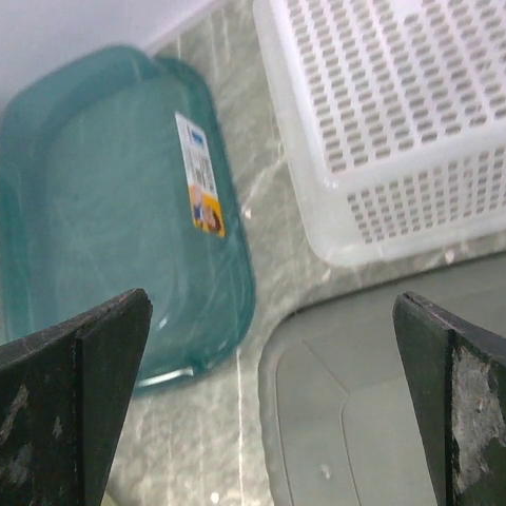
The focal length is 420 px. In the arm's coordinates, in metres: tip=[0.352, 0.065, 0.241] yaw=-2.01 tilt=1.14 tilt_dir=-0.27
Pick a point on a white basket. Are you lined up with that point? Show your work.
White basket: pixel (439, 115)
Where the gripper would land if it went straight down: (359, 323)
Gap right in the picture: about 0.065 m
Gap up in the picture: about 0.135 m
Picture right, in the arm's axes = (cos(yaw), sin(yaw)) = (cos(-2.01), sin(-2.01)) = (-0.425, -0.905)
Picture up, in the arm's axes = (-sin(yaw), cos(yaw)) = (0.905, -0.425)
Move = gap right * picture right + gap up * picture up = 0.065 * (-0.425, -0.905) + 0.135 * (0.905, -0.425) = (0.095, -0.116) m
Goal = tip + move = (0.352, 0.065) + (0.095, -0.116) = (0.447, -0.051) m
Distance to move = sqrt(0.095^2 + (-0.116)^2) = 0.150 m
Lined up (within 0.02 m)? 0.150 >= 0.02, so no
